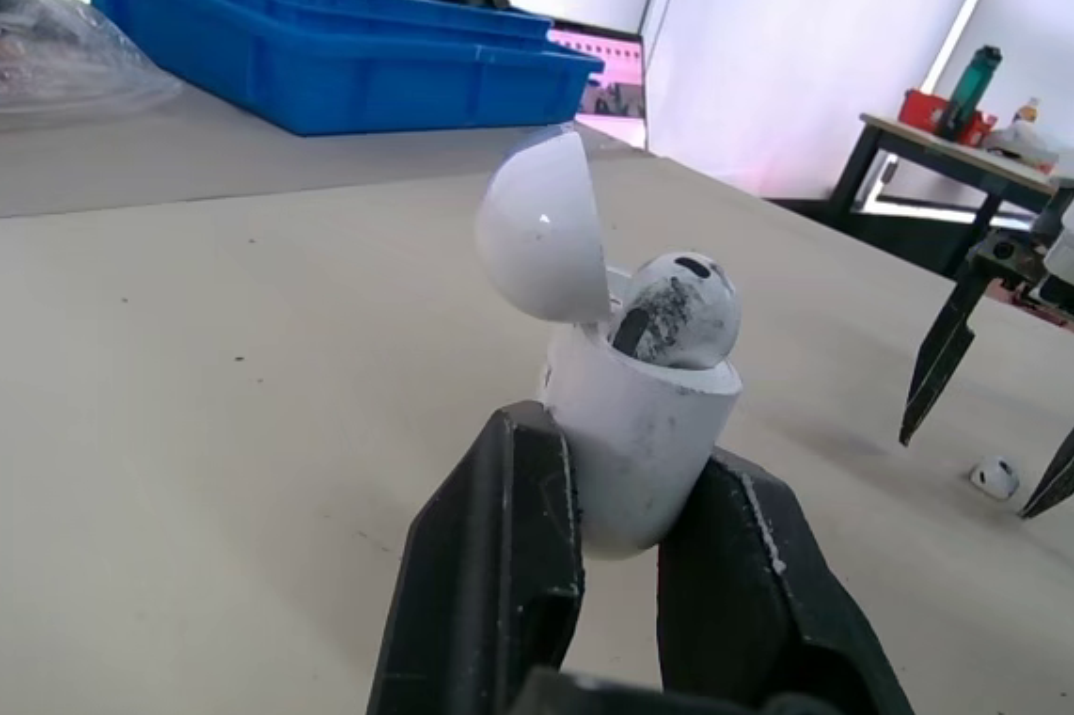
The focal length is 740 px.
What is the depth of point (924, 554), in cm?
25.4
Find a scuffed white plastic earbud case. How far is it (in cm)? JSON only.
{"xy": [640, 416], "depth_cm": 7.6}
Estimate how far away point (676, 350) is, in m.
0.078
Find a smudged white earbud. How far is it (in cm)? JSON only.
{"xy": [678, 313], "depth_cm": 7.7}
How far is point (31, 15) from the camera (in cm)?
35.6
